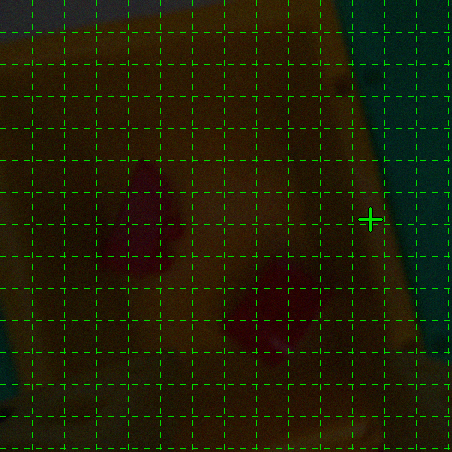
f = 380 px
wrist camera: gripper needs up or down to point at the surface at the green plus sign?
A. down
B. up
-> B. up
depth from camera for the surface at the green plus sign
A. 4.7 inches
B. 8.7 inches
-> A. 4.7 inches
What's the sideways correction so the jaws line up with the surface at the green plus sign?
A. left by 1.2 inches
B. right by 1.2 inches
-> B. right by 1.2 inches
